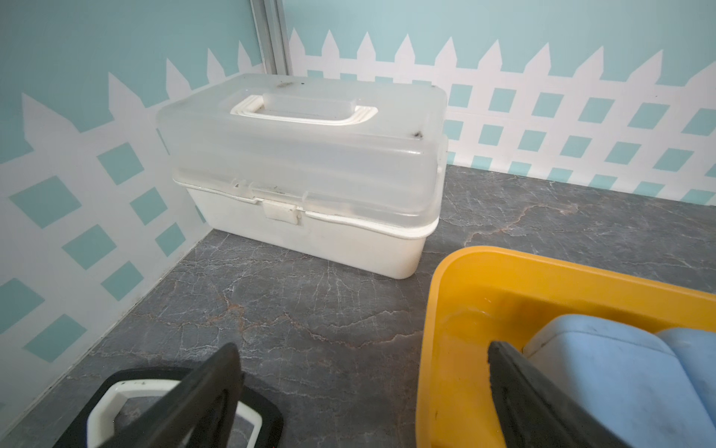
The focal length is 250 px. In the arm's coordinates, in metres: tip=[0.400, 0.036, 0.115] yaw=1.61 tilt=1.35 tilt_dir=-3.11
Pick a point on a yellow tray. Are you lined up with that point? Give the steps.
Yellow tray: at (498, 291)
Going straight down, the gripper lands at: (360, 432)
Gap right in the picture ≈ 0.112 m
Gap up in the picture ≈ 0.078 m
Picture right, in the arm's axes = (cos(yaw), sin(yaw)) = (cos(1.61), sin(1.61)) = (-0.039, 0.999)
Picture up, in the arm's axes = (-sin(yaw), cos(yaw)) = (-0.999, -0.039)
Move = gap right × picture right + gap up × picture up = 0.112 × (-0.039, 0.999) + 0.078 × (-0.999, -0.039) = (-0.082, 0.109) m
Goal = tip + move = (0.400, 0.036) + (-0.082, 0.109) = (0.318, 0.145) m
Distance to move = √((-0.082)² + 0.109²) = 0.136 m
Lined up (within 0.02 m)? 0.136 ≥ 0.02, so no
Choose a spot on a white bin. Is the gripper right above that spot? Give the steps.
White bin: at (309, 162)
Going straight down, the gripper lands at: (360, 432)
Gap right in the picture ≈ -0.037 m
Gap up in the picture ≈ 0.125 m
Picture right, in the arm's axes = (cos(yaw), sin(yaw)) = (cos(1.61), sin(1.61)) = (-0.039, 0.999)
Picture up, in the arm's axes = (-sin(yaw), cos(yaw)) = (-0.999, -0.039)
Move = gap right × picture right + gap up × picture up = -0.037 × (-0.039, 0.999) + 0.125 × (-0.999, -0.039) = (-0.123, -0.042) m
Goal = tip + move = (0.400, 0.036) + (-0.123, -0.042) = (0.277, -0.006) m
Distance to move = √((-0.123)² + (-0.042)²) = 0.130 m
Lined up (within 0.02 m)? 0.130 ≥ 0.02, so no
